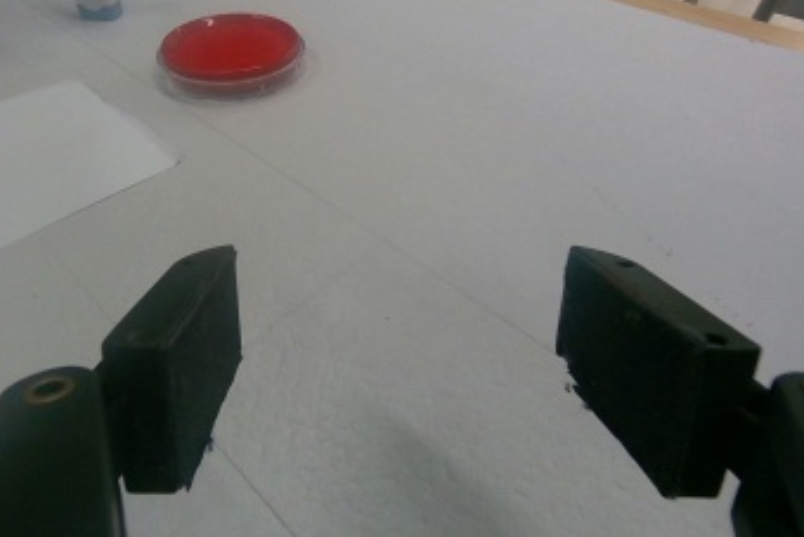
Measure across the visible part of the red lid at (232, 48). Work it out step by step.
Real size ≈ 7.5 cm
Opposite edges: (161, 48), (301, 48)
Apparent size = 301 − 161 = 140 px
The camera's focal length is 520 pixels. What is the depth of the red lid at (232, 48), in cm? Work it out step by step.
Depth = focal length × real size ÷ apparent size = 520 × 7.5 ÷ 140 = 27.9 cm
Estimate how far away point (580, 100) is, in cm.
27.1
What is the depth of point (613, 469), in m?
0.135
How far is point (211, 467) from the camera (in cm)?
13.6
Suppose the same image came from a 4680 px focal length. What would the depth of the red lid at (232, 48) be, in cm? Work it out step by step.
Depth = focal length × real size ÷ apparent size = 4680 × 7.5 ÷ 140 = 250.7 cm
